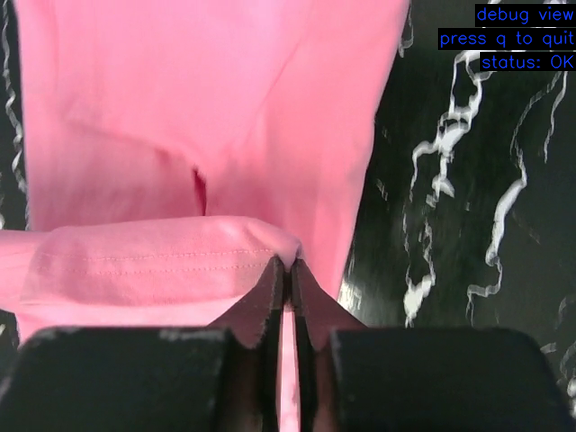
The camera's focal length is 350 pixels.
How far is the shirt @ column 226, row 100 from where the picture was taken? About 20.1 cm from the camera.
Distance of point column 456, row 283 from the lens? It's about 21.2 cm away.
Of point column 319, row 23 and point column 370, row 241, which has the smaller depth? That's point column 319, row 23.
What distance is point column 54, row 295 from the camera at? Estimated at 18.0 cm.
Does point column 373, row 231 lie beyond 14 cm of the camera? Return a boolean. True
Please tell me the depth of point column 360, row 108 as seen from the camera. Roughly 19.2 cm.
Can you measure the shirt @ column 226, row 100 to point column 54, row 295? It's about 13.9 cm.
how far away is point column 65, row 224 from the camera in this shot Roughly 23.5 cm from the viewpoint.
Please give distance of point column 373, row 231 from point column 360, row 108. Somewhere around 7.2 cm.
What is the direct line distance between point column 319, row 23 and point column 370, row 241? Straight line: 12.5 cm.
